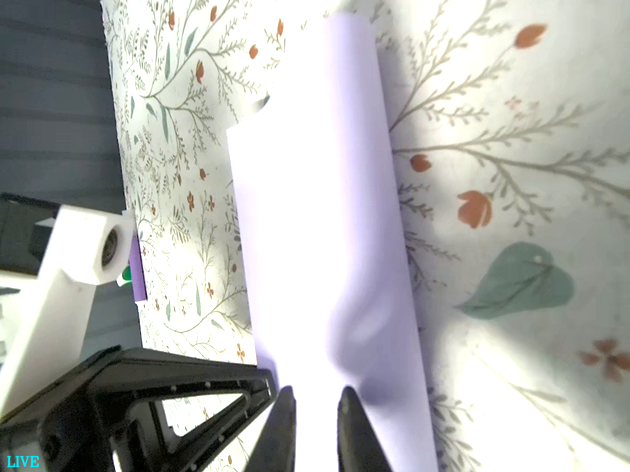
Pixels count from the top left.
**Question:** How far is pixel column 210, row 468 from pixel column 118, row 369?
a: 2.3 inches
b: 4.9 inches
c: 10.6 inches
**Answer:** c

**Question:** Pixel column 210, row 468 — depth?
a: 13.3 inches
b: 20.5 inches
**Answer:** a

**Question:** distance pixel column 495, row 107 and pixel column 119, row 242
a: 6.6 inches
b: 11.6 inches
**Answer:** a

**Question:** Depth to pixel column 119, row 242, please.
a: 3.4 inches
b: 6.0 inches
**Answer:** b

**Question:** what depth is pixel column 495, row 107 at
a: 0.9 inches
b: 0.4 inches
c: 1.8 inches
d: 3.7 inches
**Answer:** d

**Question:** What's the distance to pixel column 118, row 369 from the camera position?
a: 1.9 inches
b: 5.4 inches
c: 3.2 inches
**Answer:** b

